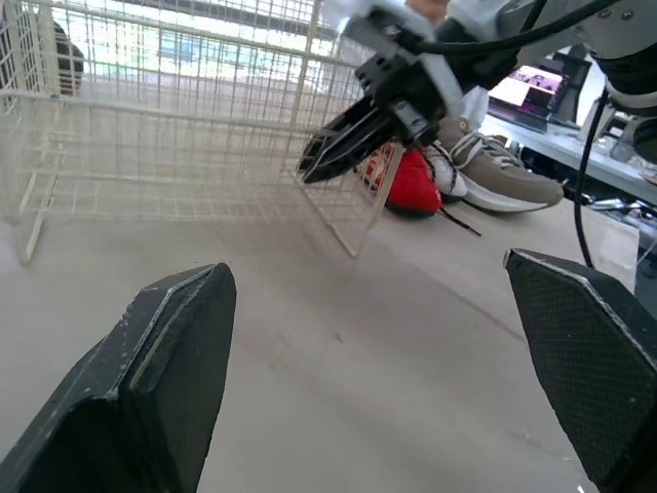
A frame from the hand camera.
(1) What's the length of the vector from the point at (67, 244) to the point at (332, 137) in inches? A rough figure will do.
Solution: about 8 inches
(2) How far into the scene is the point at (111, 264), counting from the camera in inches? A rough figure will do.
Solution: about 10 inches
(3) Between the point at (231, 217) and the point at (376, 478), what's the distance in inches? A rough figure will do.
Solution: about 9 inches
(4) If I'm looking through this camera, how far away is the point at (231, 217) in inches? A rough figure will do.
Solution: about 13 inches
